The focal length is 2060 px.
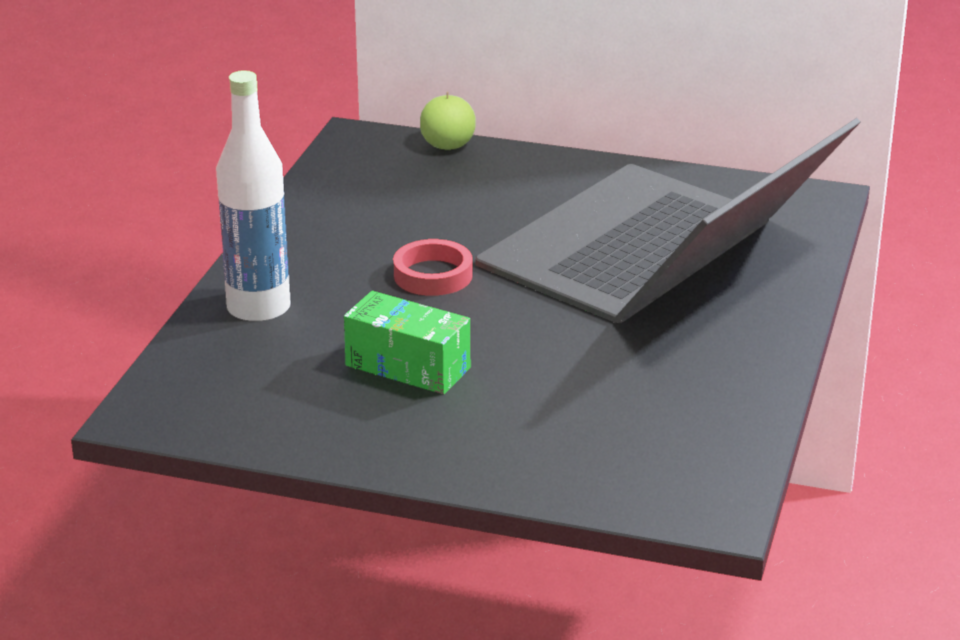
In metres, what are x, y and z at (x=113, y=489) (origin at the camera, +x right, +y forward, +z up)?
(-0.568, 3.193, -0.263)

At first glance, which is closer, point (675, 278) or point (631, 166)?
point (675, 278)

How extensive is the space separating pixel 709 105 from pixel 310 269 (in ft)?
2.243

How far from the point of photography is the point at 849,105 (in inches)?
112.33

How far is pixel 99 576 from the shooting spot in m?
3.010

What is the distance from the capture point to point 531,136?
302.1 cm

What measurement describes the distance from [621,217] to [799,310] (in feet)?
0.960

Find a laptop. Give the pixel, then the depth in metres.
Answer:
(638, 234), 2.610 metres

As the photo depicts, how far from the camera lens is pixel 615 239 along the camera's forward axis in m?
2.601

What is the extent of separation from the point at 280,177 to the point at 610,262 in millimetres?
434

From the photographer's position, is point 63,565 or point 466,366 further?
point 63,565

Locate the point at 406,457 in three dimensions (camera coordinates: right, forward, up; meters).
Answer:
(-0.079, 2.219, -0.148)

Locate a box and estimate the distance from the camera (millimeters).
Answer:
[407,342], 2311 millimeters

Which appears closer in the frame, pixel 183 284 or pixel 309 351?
pixel 309 351

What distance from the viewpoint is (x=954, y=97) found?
14.376 ft

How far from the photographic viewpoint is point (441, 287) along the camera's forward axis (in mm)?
2504

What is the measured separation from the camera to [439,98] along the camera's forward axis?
282.0 cm

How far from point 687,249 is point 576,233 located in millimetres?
294

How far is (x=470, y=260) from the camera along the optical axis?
2533 millimetres
